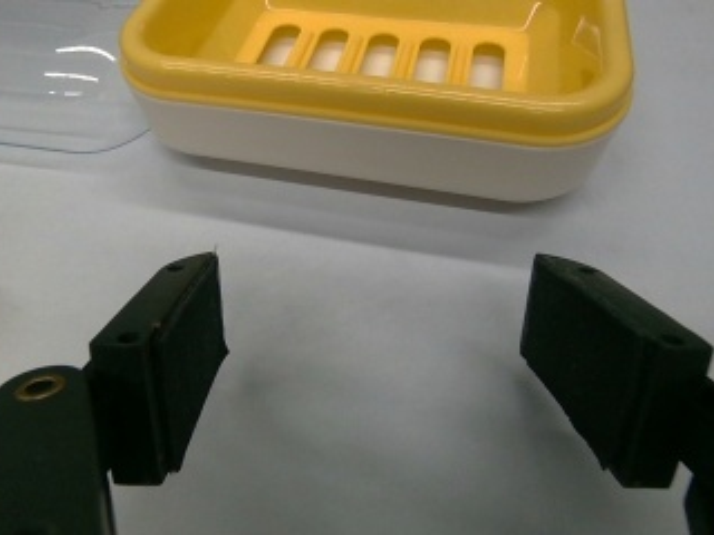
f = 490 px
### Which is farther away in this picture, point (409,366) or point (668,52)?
point (668,52)

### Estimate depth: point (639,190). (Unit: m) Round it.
0.14 m

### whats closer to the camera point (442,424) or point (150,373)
point (150,373)

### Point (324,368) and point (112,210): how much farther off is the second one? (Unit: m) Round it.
0.03 m

